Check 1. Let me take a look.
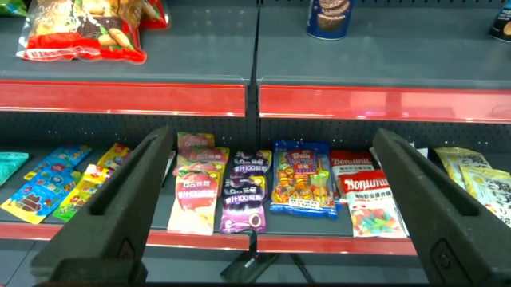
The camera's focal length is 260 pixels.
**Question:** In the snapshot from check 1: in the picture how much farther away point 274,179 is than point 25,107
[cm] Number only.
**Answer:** 32.0

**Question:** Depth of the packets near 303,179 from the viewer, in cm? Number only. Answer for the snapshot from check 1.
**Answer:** 67.2

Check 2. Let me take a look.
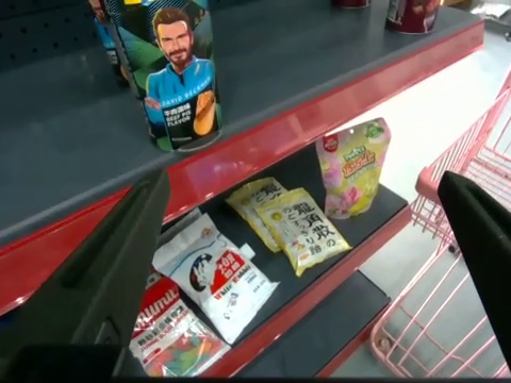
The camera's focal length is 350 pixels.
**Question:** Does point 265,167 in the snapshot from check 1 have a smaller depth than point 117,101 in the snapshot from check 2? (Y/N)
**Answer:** N

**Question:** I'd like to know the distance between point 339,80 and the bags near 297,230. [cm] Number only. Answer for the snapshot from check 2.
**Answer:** 39.2

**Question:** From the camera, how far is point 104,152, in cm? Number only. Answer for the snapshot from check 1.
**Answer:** 78.5

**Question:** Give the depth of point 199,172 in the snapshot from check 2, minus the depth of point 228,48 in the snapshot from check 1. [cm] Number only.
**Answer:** -8.5

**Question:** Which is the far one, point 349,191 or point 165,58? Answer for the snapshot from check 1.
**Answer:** point 349,191

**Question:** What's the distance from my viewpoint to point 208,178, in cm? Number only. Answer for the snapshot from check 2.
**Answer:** 31.2

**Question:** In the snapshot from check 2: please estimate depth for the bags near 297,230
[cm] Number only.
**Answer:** 71.4

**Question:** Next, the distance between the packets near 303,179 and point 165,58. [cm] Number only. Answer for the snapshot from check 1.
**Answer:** 44.2

